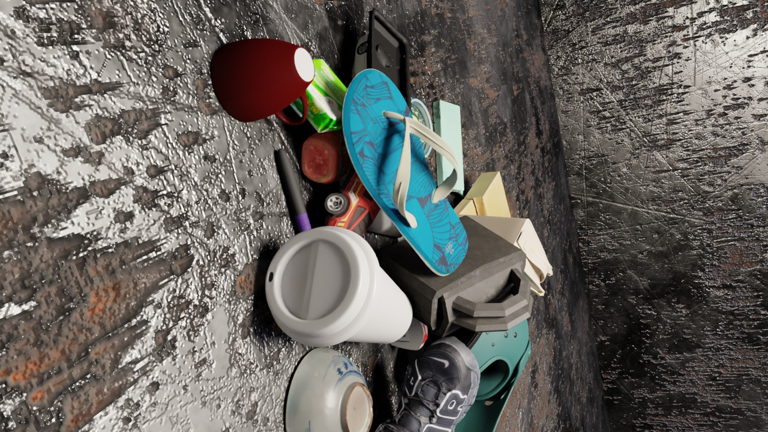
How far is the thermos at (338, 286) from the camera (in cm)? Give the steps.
Opposite edges: (265, 295), (406, 295)
True span parallel to the image plane ≈ 17.1 cm
Apparent span = 406 - 265 = 141 px
Focal length ≈ 550 px
Depth = focal length * true span / apparent span = 550 * 17.1 / 141 = 66.7 cm
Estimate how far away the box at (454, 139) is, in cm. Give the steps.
Opposite edges: (447, 101), (452, 191)
True span parallel to the image plane ≈ 19.1 cm
Apparent span = sqrt((452 - 447)^2 + (191 - 101)^2) = 90 px
Depth = focal length * true span / apparent span = 550 * 19.1 / 90 = 116.7 cm
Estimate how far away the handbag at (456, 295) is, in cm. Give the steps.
Opposite edges: (410, 302), (525, 257)
True span parallel to the image plane ≈ 18.3 cm
Apparent span = sqrt((525 - 410)^2 + (302 - 257)^2) = 123 px
Depth = focal length * true span / apparent span = 550 * 18.3 / 123 = 81.8 cm
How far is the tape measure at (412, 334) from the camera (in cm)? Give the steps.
Opposite edges: (419, 320), (396, 347)
True span parallel to the image plane ≈ 5.4 cm
Apparent span = sqrt((419 - 396)^2 + (347 - 320)^2) = 35 px
Depth = focal length * true span / apparent span = 550 * 5.4 / 35 = 84.9 cm
